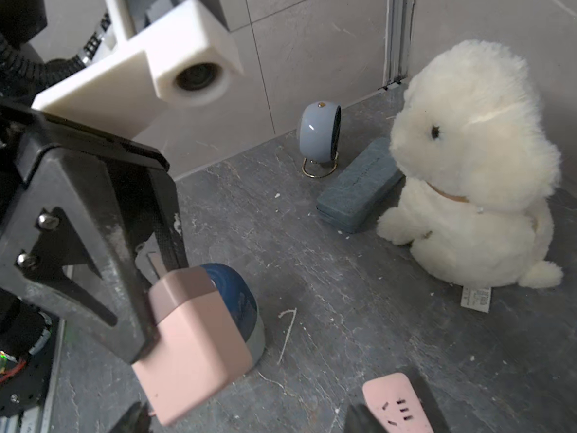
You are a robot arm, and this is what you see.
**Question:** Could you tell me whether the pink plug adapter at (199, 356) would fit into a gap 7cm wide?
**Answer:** Yes.

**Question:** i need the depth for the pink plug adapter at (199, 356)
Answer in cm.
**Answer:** 11.7cm.

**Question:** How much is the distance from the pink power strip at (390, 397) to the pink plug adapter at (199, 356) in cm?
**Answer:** 26.0cm.

